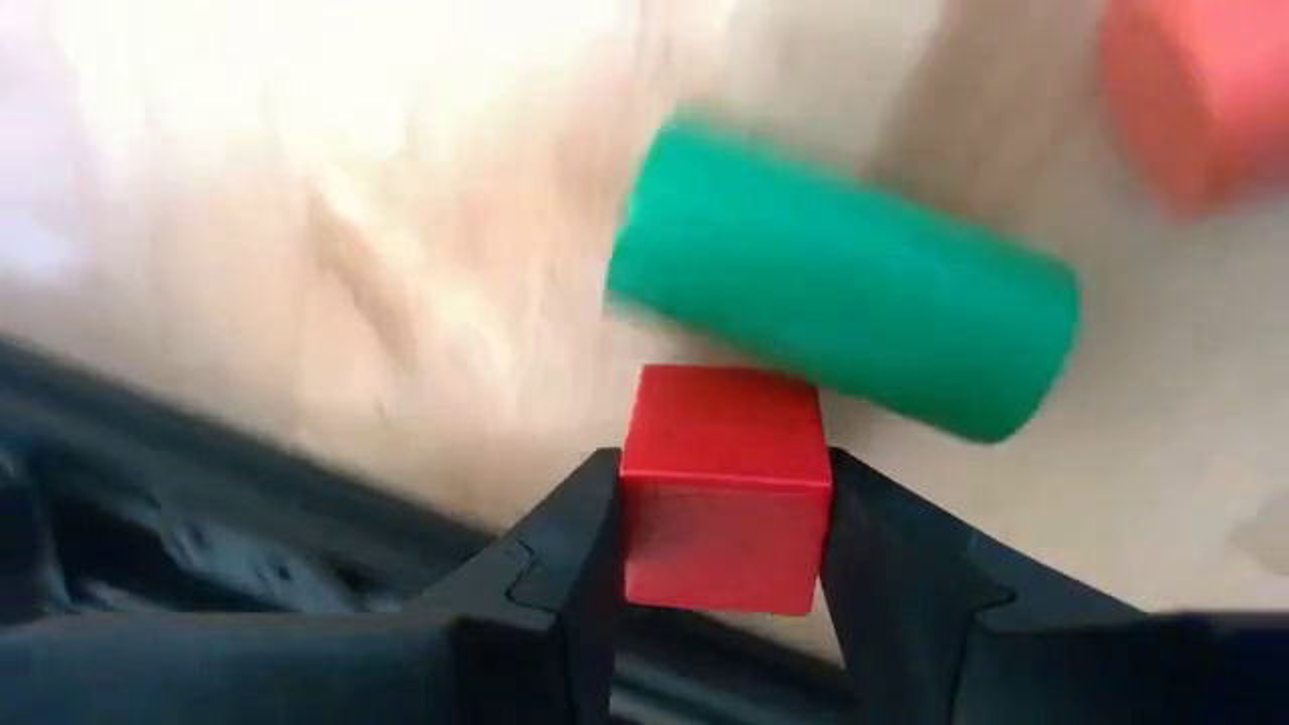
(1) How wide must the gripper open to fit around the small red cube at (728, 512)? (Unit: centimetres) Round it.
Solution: 3 cm
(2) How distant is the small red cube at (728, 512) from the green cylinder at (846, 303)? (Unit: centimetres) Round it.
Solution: 3 cm
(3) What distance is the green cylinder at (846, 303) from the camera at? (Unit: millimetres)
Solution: 83 mm
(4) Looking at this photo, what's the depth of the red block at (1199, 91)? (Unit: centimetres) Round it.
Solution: 7 cm
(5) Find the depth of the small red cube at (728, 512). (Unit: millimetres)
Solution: 91 mm
